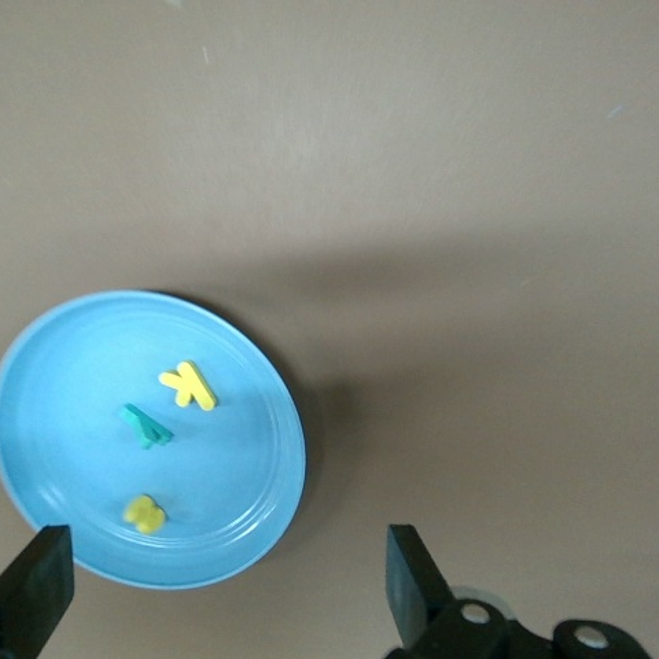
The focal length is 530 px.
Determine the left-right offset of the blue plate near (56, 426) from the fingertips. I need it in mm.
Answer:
125 to the left
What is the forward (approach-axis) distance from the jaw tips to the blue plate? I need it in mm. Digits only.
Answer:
179
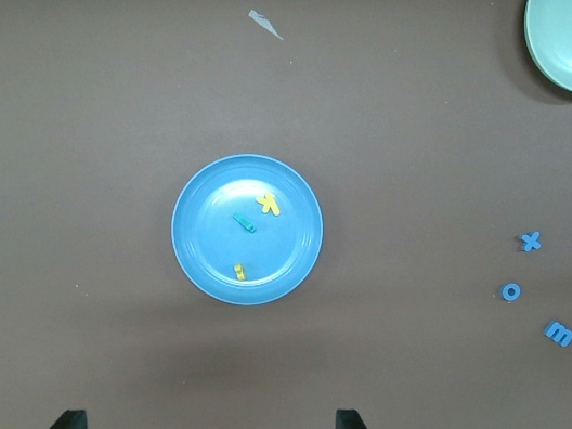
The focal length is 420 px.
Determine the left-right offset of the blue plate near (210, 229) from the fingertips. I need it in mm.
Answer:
29 to the left
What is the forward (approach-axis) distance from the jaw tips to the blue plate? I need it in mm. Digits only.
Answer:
408
